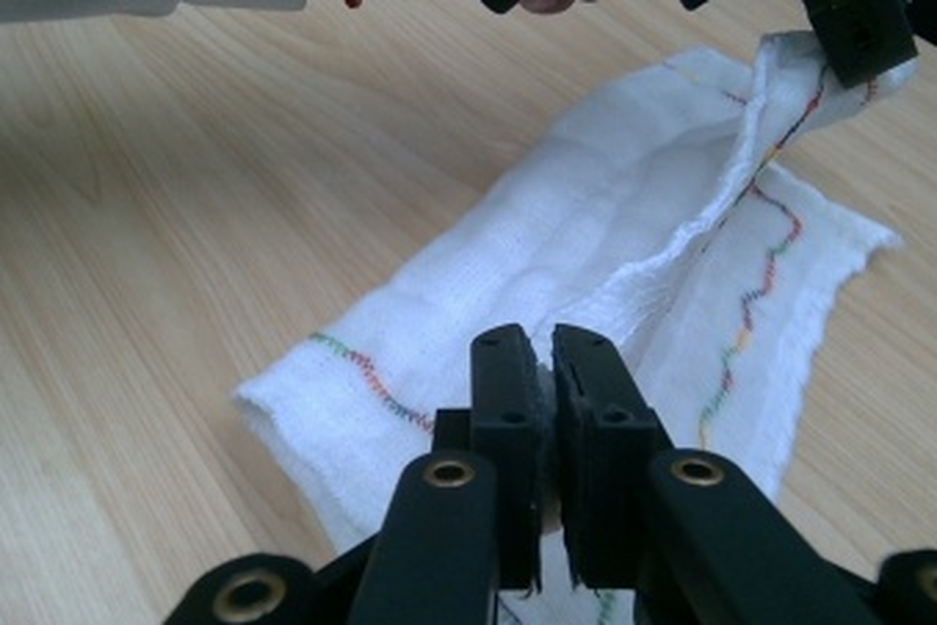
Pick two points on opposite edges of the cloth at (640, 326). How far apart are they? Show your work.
True span ~ 15.4 cm
Edges: (511, 170), (775, 487)
Span in the image = sqrt((775 - 511)**2 + (487 - 170)**2) = 413 px
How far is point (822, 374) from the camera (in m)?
0.222
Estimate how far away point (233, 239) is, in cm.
21.6
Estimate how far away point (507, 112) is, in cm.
28.2
